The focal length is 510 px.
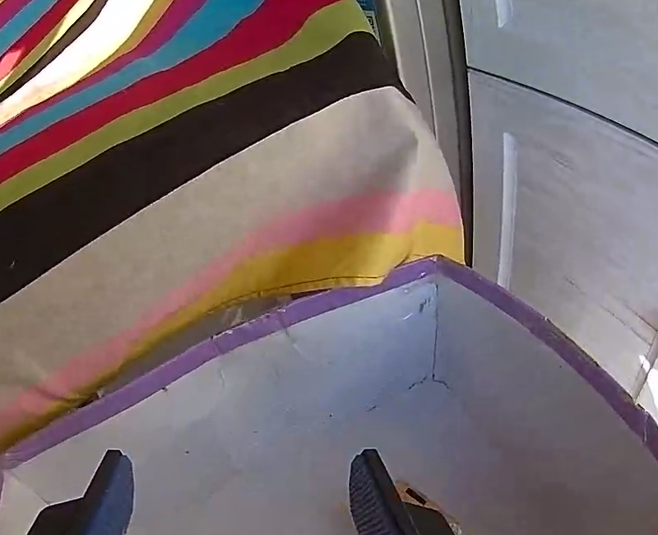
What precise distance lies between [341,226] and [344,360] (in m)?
0.091

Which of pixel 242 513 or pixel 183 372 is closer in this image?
pixel 183 372

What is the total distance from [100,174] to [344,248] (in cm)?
13.2

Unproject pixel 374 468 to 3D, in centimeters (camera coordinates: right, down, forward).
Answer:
(1.1, 4.1, 10.0)

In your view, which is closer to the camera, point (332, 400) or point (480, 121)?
point (332, 400)

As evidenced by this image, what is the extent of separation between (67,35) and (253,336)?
433mm

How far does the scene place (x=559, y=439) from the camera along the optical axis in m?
0.251

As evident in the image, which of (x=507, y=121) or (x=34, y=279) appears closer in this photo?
(x=34, y=279)

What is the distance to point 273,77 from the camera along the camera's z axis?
0.832 feet

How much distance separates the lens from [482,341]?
0.966ft

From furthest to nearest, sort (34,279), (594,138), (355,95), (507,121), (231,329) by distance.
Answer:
(507,121), (594,138), (231,329), (355,95), (34,279)

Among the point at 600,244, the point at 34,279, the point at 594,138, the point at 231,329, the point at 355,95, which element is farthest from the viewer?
the point at 600,244

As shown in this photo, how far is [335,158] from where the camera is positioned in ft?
0.844

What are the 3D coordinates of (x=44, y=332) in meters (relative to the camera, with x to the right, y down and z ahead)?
(-0.136, 0.028, 0.213)

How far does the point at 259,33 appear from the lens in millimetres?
316

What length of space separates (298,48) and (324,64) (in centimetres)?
3.2

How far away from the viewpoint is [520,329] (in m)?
0.261

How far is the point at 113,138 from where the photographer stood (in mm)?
231

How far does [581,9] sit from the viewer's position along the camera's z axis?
0.867ft

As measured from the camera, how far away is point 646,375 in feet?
1.127

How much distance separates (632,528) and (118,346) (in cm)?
29.0

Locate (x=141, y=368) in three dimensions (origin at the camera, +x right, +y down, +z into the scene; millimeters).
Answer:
(-107, 57, 272)

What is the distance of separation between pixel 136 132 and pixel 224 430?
0.617ft
